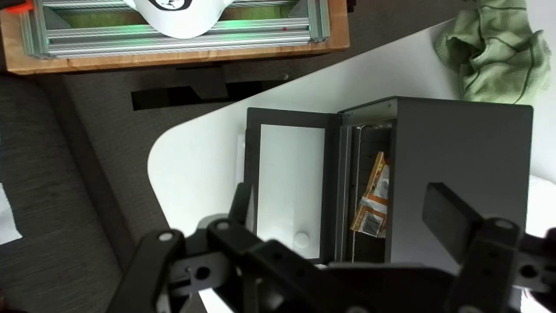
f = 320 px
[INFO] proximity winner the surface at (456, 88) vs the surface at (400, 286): surface at (400, 286)
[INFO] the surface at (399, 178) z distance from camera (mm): 419
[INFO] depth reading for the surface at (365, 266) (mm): 99
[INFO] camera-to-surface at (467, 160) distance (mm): 432
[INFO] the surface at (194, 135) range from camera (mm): 585
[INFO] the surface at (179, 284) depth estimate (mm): 112
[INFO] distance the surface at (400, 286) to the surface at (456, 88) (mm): 661
